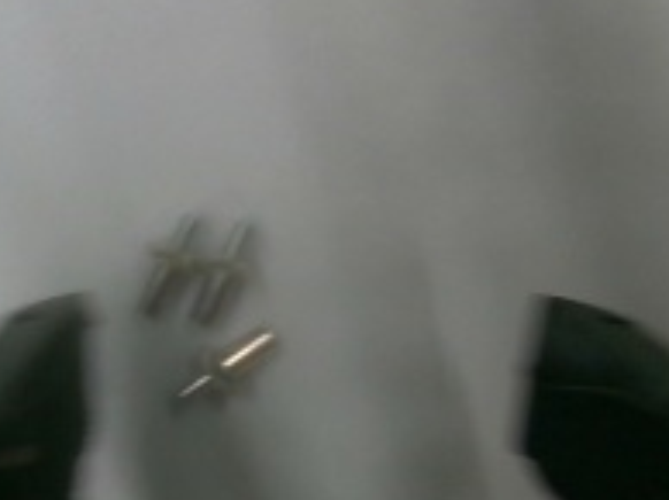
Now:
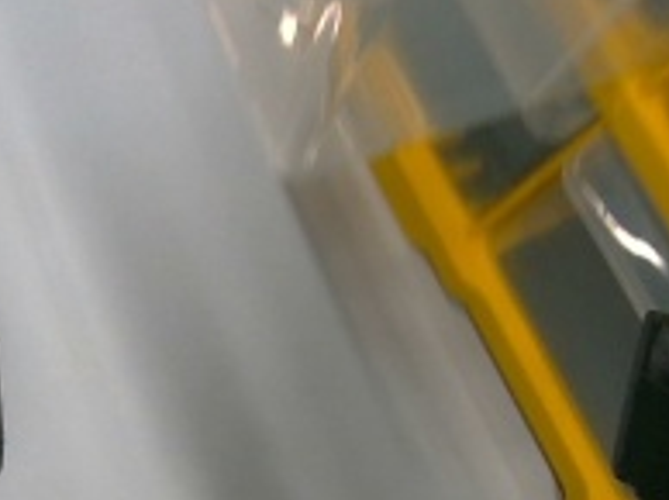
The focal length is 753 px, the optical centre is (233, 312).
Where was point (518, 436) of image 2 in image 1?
out of view
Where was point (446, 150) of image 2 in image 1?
out of view
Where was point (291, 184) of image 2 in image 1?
out of view
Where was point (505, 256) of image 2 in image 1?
out of view
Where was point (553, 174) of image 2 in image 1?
out of view
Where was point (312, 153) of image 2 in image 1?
out of view
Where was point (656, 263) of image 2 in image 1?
out of view
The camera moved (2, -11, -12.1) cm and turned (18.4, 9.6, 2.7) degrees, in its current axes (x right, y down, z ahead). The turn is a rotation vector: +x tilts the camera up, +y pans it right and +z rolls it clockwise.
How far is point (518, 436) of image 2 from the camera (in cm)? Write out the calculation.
Match in image 1: out of view, so can't triangulate
Depth by eye ≈ 29.4 cm
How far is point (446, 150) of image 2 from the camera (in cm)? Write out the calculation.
Match in image 1: out of view, so can't triangulate
Depth by eye ≈ 28.5 cm
